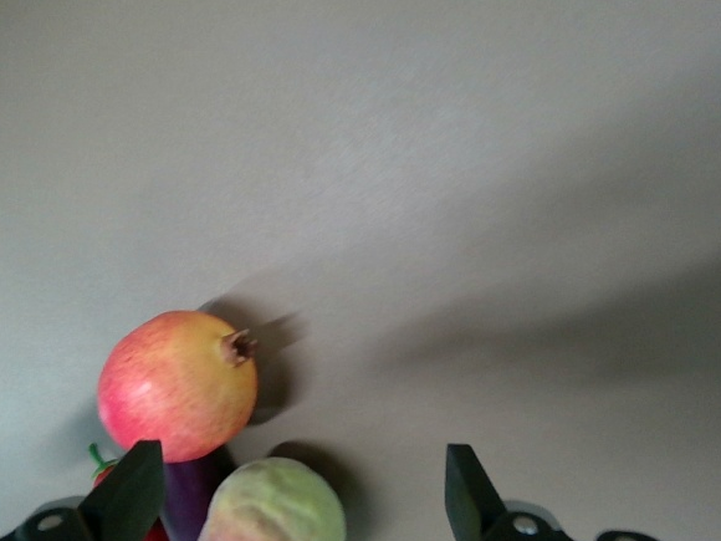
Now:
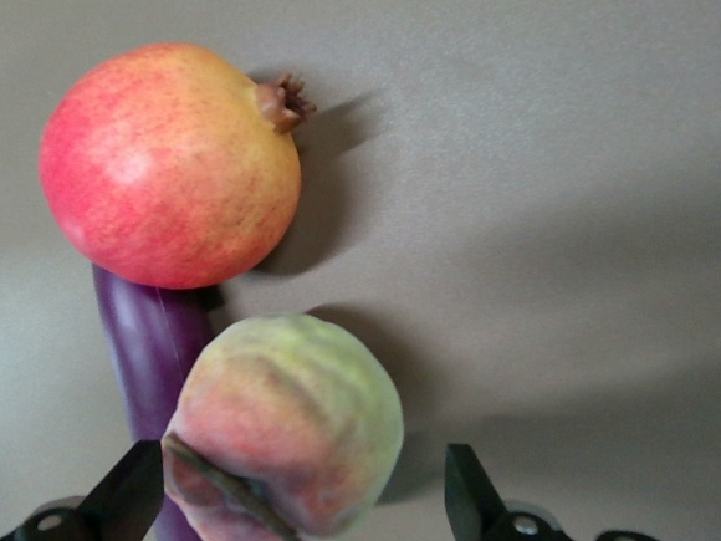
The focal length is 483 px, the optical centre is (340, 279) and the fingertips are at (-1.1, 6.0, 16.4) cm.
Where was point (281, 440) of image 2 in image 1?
out of view
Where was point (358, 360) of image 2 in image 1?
[312, 496]
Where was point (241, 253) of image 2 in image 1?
[225, 439]
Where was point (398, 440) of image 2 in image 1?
out of view
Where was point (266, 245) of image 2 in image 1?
[240, 427]
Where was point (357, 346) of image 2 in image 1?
[310, 482]
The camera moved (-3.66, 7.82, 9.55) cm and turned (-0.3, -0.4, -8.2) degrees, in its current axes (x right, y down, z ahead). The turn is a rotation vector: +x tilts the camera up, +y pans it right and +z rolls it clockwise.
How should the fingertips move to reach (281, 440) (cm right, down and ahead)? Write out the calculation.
Match in image 1: out of view, so can't triangulate
Estimated depth ≈ 12.9 cm
Right of the camera = (x - centre x) · depth / focal length = (281 - 340) · 12.9 / 483 = -1.6 cm
Down from the camera = (y - centre y) · depth / focal length = (440 - 279) · 12.9 / 483 = 4.3 cm
Offset = (right, down, depth) - fingertips = (-1.6, 4.3, 12.9) - (-1.1, 6.0, 16.4) = (-0.5, -1.7, -3.5) cm
Between the fingers? no
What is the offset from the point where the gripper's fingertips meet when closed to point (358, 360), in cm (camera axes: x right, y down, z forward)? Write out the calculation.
Match in image 1: (312, 496)
Lens distortion: small
With the camera's turn undone = (312, 496) rotated by (0.3, 0.4, 8.2) degrees = (285, 487)
Parallax in y = 487 - 360 = 127 px
Pixels from centre = 487 - 279 = 208 px
Depth = (focal length · move down - pixels from centre · move ahead) / parallax = (483 · 7.82 - 208 · 9.55) / 127 = (3777.06 - 1986.4) / 127 = 1790.66 / 127 = 14.1 cm
Right of the camera = (x - centre x) · depth / focal length = (358 - 340) · 14.1 / 483 = 0.5 cm
Down from the camera = (y - centre y) · depth / focal length = (360 - 279) · 14.1 / 483 = 2.4 cm
Offset = (right, down, depth) - fingertips = (0.5, 2.4, 14.1) - (-1.1, 6.0, 16.4) = (1.6, -3.6, -2.3) cm
Between the fingers? no
